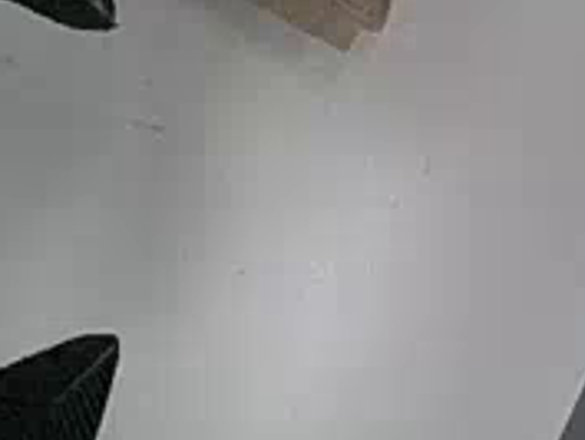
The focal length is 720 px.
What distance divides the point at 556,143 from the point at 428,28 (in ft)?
0.300

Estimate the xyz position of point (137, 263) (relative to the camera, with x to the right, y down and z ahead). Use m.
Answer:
(-0.051, 0.014, 0.253)

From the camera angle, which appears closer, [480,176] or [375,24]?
[375,24]

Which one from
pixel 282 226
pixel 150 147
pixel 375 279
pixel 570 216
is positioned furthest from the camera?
pixel 570 216

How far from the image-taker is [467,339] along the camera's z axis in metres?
0.329

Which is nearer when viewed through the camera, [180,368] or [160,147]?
[160,147]

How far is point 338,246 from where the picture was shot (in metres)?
0.283

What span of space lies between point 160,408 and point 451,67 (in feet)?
0.557

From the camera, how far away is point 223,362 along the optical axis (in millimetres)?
280

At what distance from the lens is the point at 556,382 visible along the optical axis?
367 mm

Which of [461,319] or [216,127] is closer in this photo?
[216,127]

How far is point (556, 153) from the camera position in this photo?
0.316m

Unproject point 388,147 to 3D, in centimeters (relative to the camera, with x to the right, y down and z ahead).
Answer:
(3.8, -2.9, 27.8)

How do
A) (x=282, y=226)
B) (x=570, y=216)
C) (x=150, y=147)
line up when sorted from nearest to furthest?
1. (x=150, y=147)
2. (x=282, y=226)
3. (x=570, y=216)

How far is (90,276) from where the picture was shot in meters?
0.248

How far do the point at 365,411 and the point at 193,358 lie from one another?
0.287ft

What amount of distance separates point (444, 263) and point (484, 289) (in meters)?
0.029

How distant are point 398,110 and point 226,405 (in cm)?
13.2

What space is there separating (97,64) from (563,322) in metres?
0.256

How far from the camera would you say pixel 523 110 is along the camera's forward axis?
0.983ft

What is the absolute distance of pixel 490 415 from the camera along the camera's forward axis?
1.159 feet

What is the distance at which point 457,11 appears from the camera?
0.270m

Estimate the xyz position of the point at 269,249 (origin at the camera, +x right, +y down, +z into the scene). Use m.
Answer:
(-0.008, 0.011, 0.271)
